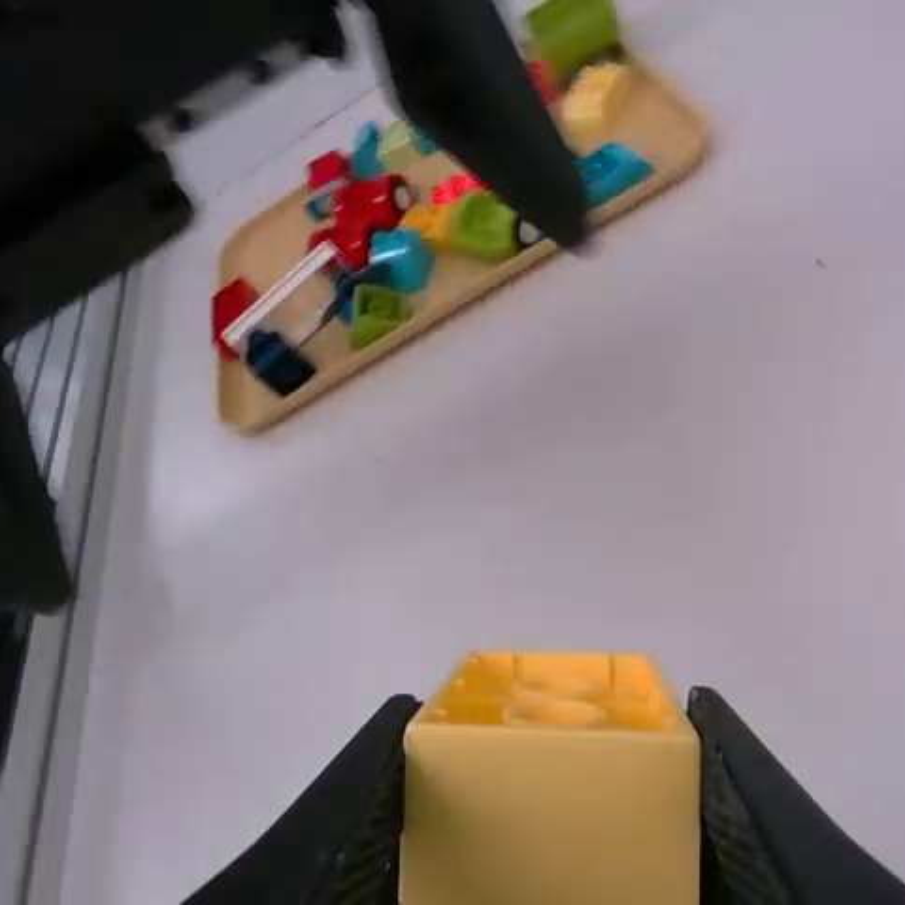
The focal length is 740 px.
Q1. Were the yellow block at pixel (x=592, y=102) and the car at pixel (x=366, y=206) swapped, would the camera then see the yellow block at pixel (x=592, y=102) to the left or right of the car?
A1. Left

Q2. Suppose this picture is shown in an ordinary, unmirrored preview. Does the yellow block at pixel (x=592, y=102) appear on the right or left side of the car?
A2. Right

